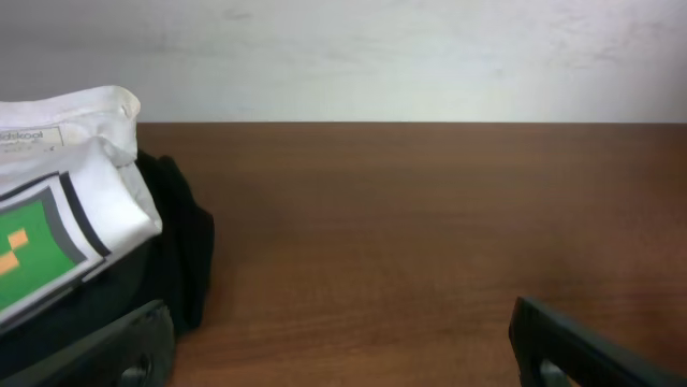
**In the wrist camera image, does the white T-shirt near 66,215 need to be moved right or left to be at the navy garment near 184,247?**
right

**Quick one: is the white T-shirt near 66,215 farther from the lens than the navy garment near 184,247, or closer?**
closer

